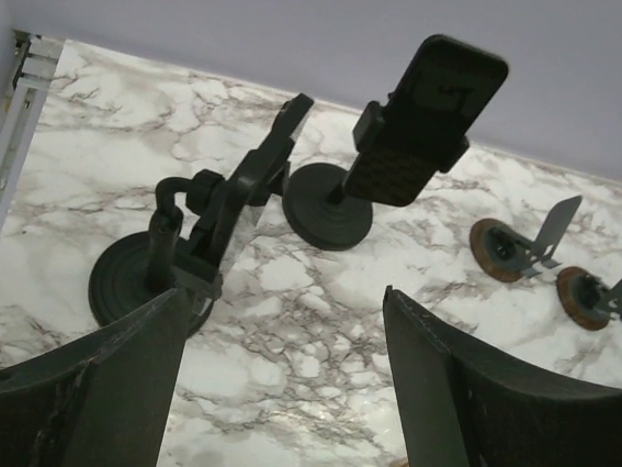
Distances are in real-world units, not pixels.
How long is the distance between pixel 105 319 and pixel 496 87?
35.9 centimetres

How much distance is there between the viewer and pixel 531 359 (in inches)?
20.85

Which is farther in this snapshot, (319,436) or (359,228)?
(359,228)

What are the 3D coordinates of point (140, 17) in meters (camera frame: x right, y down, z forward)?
(-0.190, -0.241, 0.480)

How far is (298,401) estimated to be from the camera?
0.404 m

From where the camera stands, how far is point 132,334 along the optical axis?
101mm

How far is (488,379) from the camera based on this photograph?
72 millimetres

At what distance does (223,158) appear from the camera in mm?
492

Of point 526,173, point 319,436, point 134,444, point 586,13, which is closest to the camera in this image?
point 134,444

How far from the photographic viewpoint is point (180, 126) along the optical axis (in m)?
0.490

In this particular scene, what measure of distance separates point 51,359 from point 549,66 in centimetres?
63.8

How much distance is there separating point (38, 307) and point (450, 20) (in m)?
0.514

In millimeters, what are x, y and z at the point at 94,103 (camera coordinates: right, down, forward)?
(-234, -140, 462)

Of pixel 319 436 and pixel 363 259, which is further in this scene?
pixel 363 259

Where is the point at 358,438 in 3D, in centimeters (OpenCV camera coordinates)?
(4.6, 19.9, 40.9)

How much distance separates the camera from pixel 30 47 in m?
0.484

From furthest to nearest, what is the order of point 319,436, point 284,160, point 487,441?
point 319,436, point 284,160, point 487,441

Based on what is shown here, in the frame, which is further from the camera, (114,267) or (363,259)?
(363,259)

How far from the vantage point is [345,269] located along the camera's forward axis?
1.601ft

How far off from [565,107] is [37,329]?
0.704m

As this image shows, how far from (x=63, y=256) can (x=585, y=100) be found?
686 mm

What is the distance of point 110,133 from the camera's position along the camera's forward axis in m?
0.454

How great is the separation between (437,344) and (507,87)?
59.2cm
